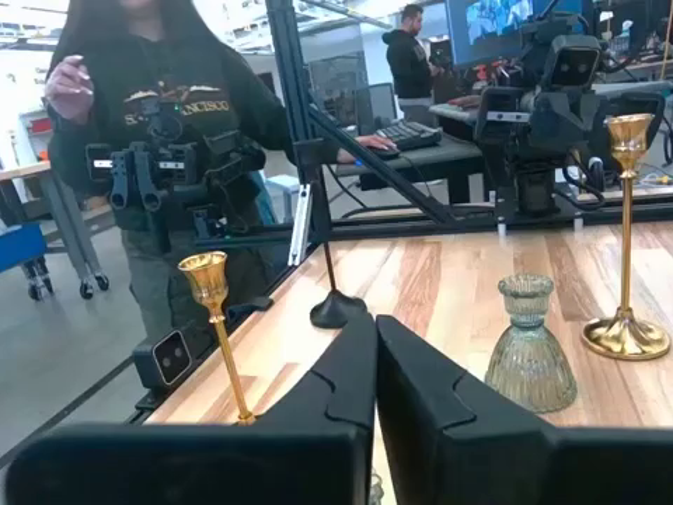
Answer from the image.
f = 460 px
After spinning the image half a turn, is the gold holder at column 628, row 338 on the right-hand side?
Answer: no
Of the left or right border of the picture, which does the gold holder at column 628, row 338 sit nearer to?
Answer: right
